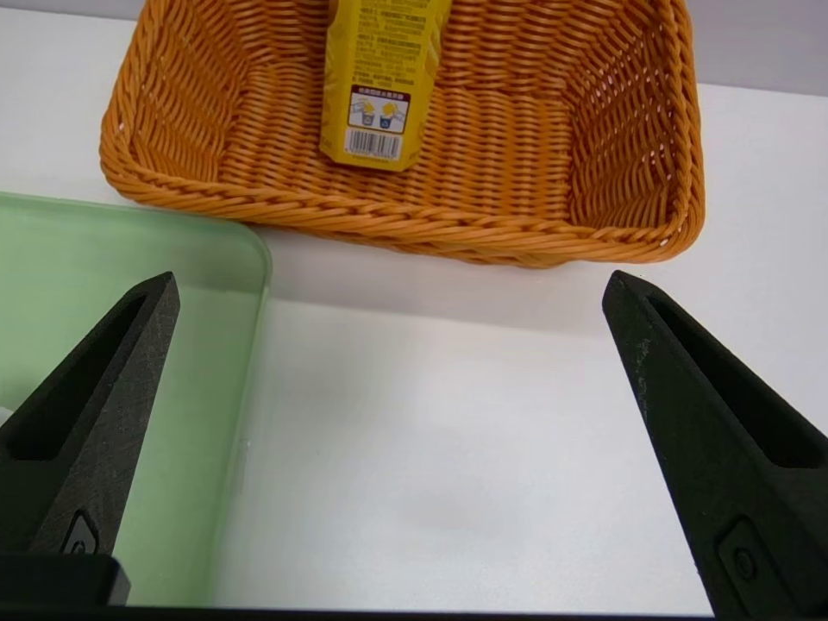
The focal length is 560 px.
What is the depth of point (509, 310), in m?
0.340
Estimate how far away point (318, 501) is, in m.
0.299
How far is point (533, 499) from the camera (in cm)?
29.9
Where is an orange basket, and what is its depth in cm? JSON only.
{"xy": [553, 179], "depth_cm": 35.7}
